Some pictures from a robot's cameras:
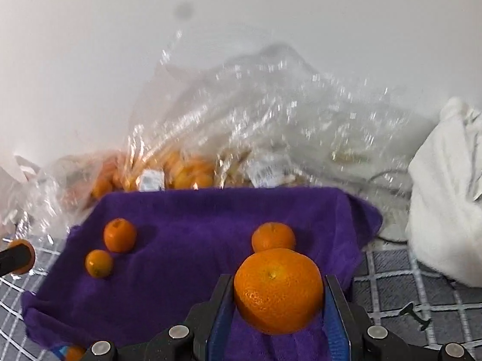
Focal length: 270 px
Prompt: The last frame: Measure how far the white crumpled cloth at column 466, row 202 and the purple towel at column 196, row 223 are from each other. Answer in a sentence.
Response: Measured in 3D, the distance from the white crumpled cloth at column 466, row 202 to the purple towel at column 196, row 223 is 288 mm.

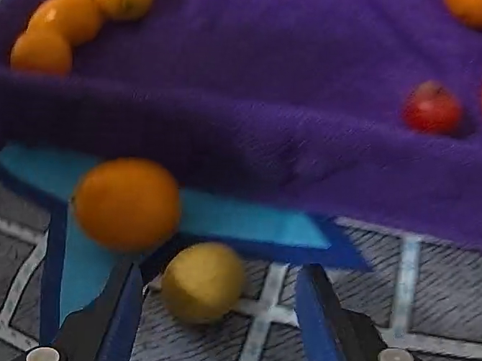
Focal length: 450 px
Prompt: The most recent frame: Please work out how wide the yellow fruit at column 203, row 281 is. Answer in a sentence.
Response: For the yellow fruit at column 203, row 281, the width is 27 mm.

